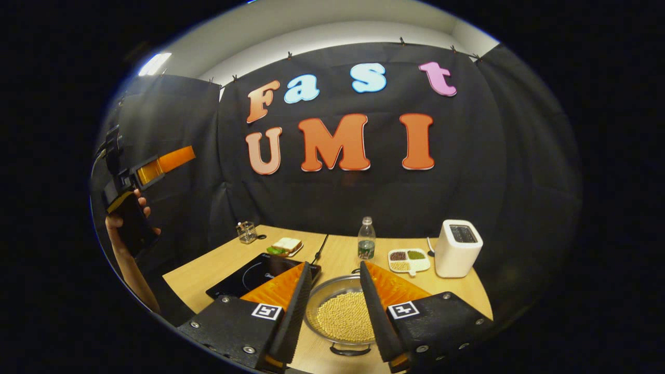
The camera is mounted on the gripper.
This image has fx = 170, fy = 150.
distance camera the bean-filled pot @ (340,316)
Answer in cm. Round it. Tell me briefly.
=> About 31cm from the camera.
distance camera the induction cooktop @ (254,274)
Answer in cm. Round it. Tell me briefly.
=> About 41cm from the camera.
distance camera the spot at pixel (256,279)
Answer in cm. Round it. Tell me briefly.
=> About 38cm from the camera.
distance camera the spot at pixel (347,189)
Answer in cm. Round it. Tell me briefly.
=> About 83cm from the camera.
